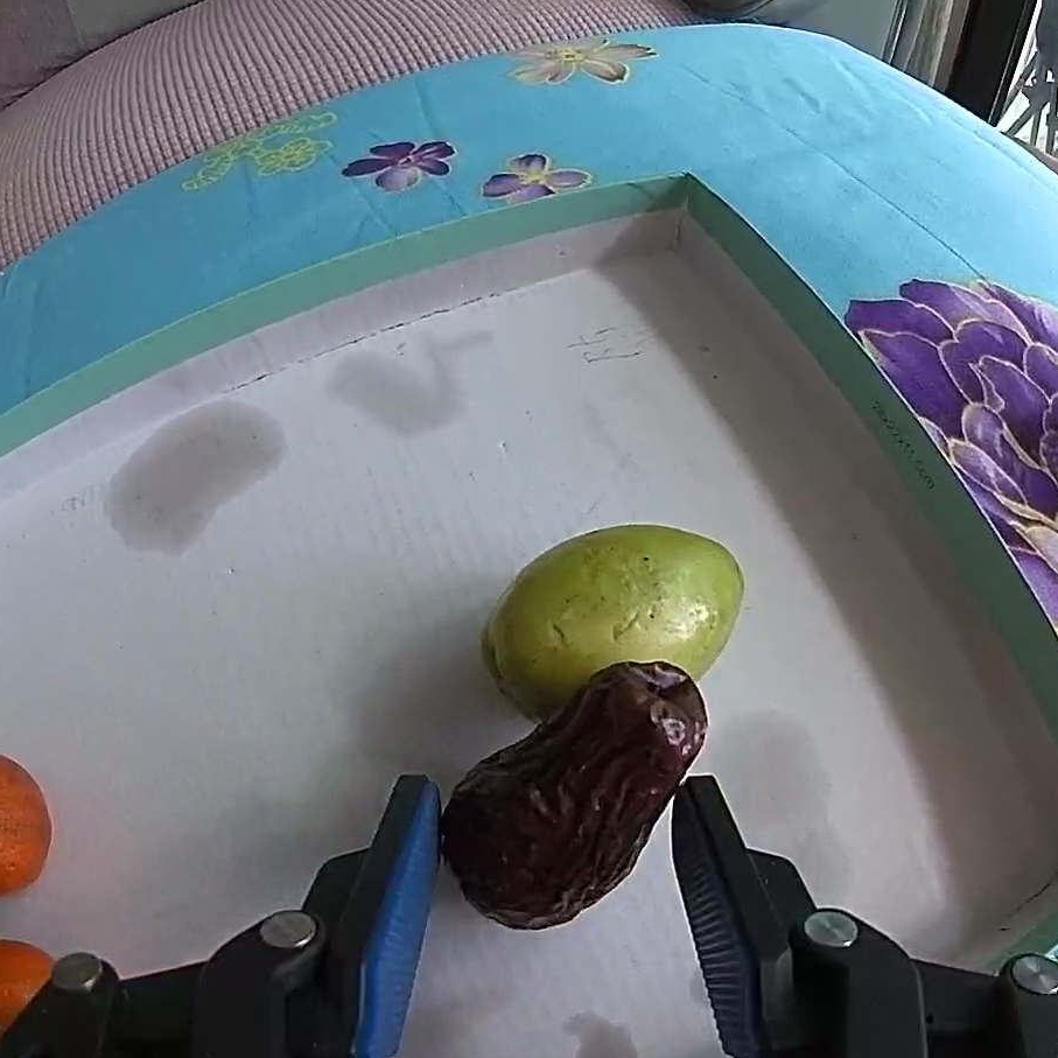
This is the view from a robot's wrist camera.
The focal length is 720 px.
The breadth of the wrinkled dark brown fruit at pixel <549, 824> is about 2.8 centimetres.
Between the green fruit at pixel <608, 597> and the wrinkled dark brown fruit at pixel <549, 824>, the more distant from the lens is the green fruit.
